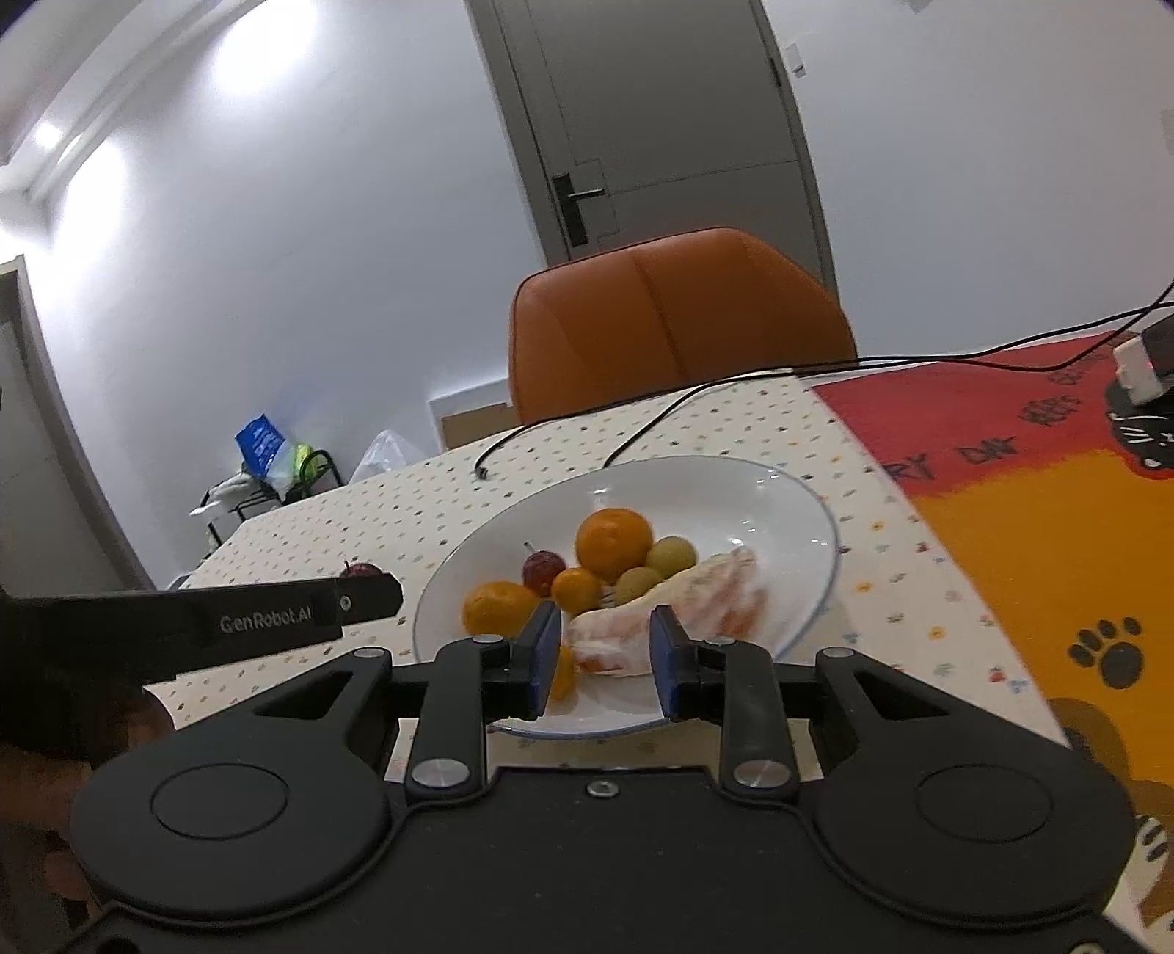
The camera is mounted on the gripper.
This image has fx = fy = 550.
1. Before I do anything, I need to know how wide the large orange at <613, 541> is. Answer in cm. Return JSON.
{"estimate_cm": 3.9}
2. what depth is the white plate at
Answer in cm. Return JSON.
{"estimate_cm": 30.4}
